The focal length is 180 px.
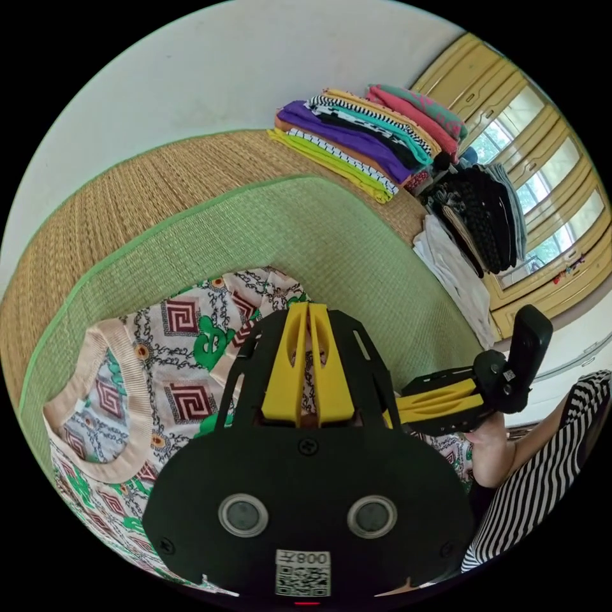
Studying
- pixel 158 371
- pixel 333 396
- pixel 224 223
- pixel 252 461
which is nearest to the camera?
pixel 252 461

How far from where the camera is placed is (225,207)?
0.707 feet

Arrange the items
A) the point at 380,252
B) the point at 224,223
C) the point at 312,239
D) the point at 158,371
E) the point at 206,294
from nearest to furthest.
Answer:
the point at 158,371 → the point at 206,294 → the point at 224,223 → the point at 312,239 → the point at 380,252

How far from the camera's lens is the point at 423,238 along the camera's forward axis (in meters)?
0.392

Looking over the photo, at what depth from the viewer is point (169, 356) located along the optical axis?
134 mm

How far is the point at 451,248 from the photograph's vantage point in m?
0.460

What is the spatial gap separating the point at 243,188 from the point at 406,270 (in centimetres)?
33.0

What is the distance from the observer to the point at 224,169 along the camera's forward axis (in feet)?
0.794

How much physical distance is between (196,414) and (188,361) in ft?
0.157

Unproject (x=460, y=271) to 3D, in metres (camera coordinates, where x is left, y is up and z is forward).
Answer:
(-0.465, 0.128, 0.425)

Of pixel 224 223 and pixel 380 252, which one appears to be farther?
pixel 380 252

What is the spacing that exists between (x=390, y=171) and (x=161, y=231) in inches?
18.66

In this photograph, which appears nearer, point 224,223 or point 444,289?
point 224,223

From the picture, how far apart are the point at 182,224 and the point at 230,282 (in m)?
0.115

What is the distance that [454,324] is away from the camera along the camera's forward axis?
12.95 inches

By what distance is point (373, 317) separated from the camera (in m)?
0.242

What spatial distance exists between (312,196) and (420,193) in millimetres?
582

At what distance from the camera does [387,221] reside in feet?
1.217

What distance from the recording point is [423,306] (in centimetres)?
30.1

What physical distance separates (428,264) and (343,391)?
0.422 m

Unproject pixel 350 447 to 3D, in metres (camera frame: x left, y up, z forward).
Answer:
(-0.013, -0.042, 0.046)

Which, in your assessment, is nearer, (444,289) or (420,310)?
(420,310)

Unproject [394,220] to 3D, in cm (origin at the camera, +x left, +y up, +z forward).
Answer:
(-21.4, 23.0, 38.6)
